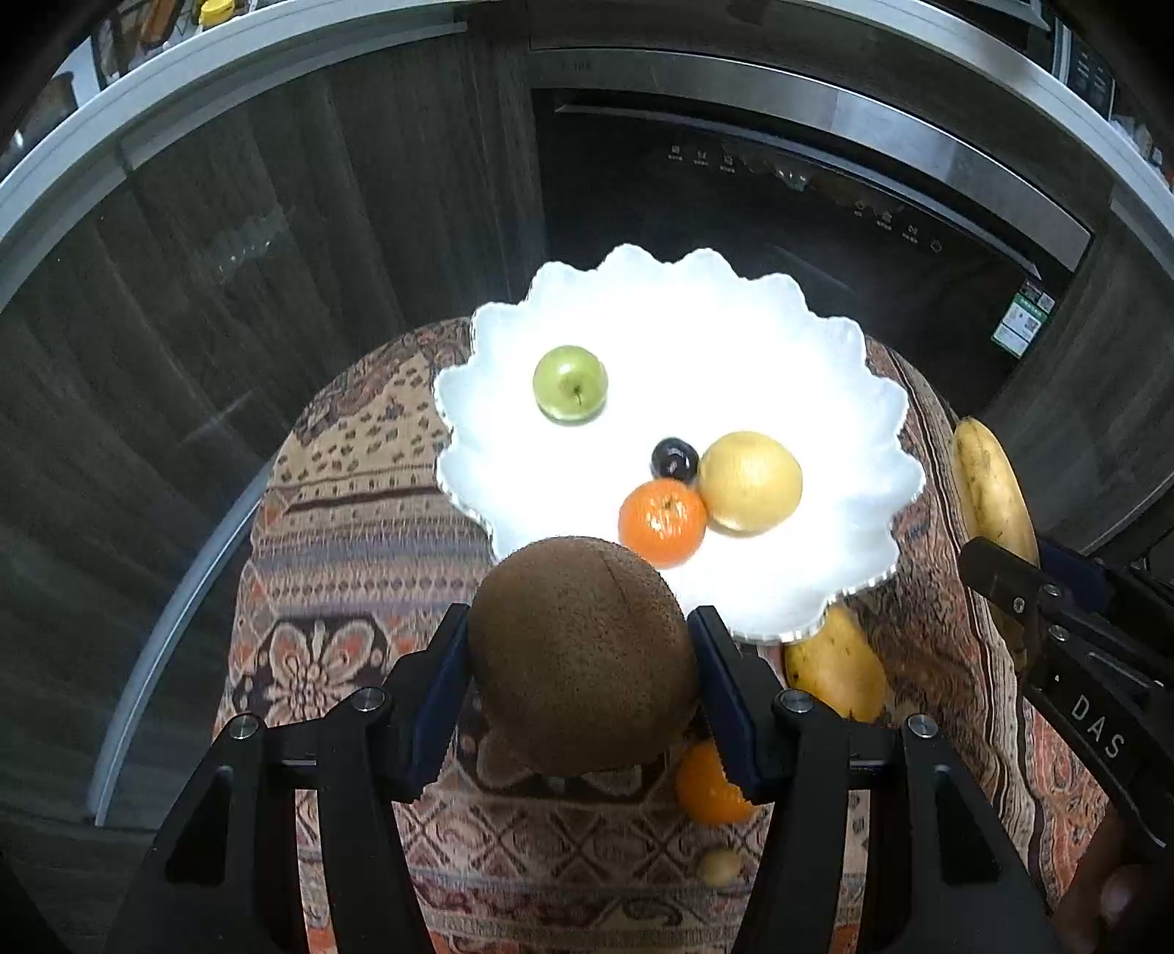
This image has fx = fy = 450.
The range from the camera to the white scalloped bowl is 31.1 centimeters.
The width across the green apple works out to 4.7 centimeters.
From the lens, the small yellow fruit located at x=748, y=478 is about 21.6 centimeters away.
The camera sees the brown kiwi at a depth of 8.8 centimeters.
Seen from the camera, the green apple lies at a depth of 26.7 centimeters.
